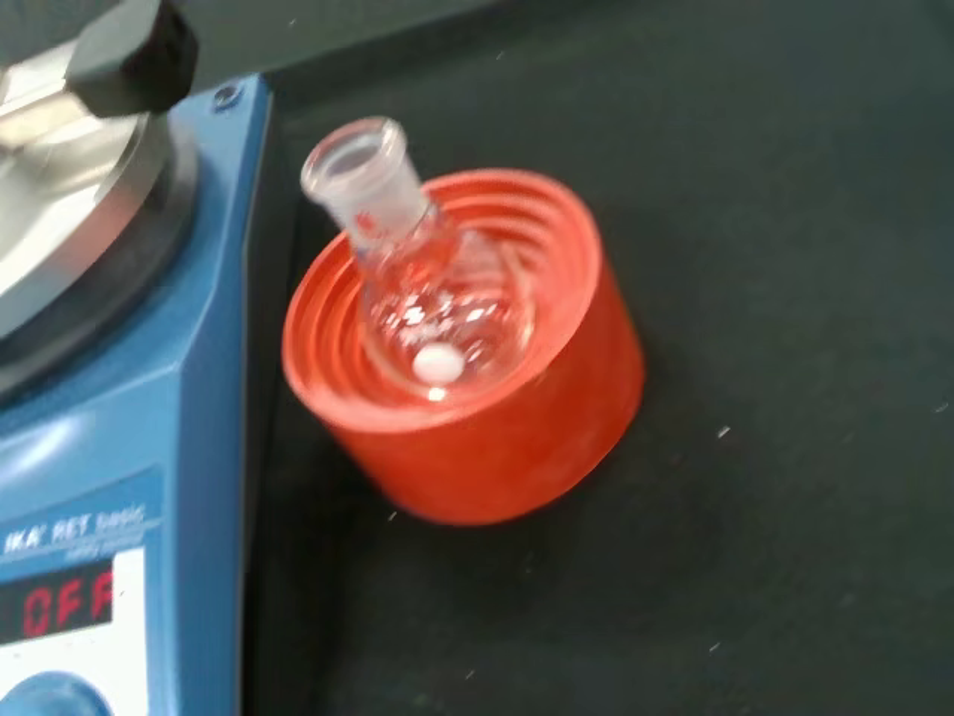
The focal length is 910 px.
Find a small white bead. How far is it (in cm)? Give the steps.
Location: (436, 363)
Endpoints: (413, 364), (462, 364)
Span in the image = 462 - 413 = 49 px
Real span ≈ 1.3 cm
Distance from the camera = focal length × real span / span in the image = 910 × 1.3 / 49 = 24.1 cm
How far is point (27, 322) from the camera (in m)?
0.25
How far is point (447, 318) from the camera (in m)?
0.24
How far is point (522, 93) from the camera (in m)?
0.38
